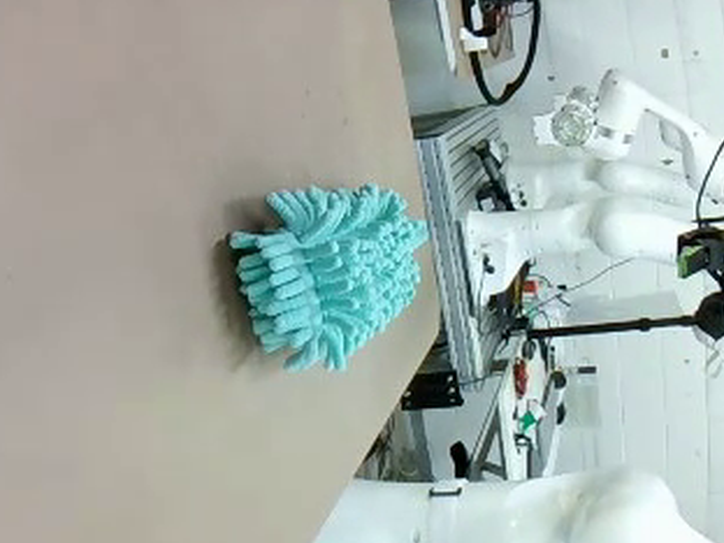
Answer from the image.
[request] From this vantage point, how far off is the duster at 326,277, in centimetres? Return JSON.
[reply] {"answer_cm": 49.4}
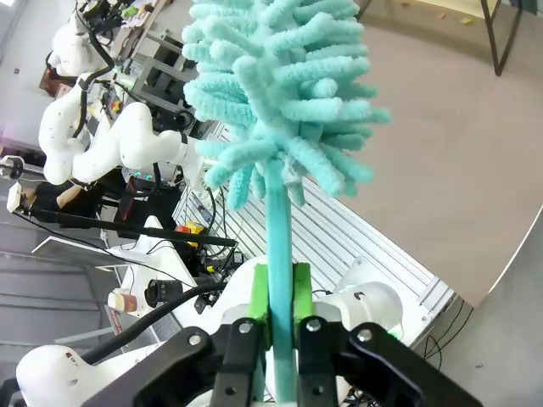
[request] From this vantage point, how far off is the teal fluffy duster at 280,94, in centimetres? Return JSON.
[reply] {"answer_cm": 9.3}
